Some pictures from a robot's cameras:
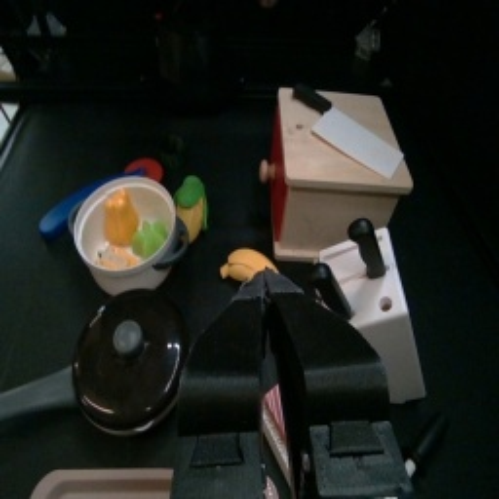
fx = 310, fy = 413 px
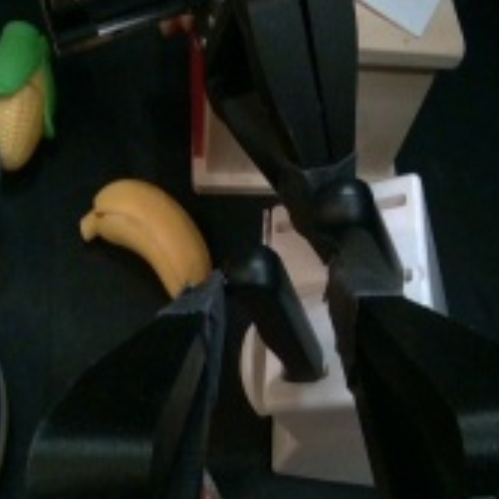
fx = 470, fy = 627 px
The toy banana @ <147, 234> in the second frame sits 10.8 inches from the camera.
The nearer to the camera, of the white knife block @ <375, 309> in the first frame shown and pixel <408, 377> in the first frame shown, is the white knife block @ <375, 309> in the first frame shown.
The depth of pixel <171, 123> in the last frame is 13.3 inches.
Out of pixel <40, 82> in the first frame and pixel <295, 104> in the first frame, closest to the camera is pixel <295, 104> in the first frame.
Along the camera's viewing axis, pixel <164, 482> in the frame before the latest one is 10.4 inches out.
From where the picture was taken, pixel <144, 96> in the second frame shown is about 13.5 inches away.
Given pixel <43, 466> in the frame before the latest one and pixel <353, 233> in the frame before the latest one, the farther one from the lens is pixel <43, 466> in the frame before the latest one.
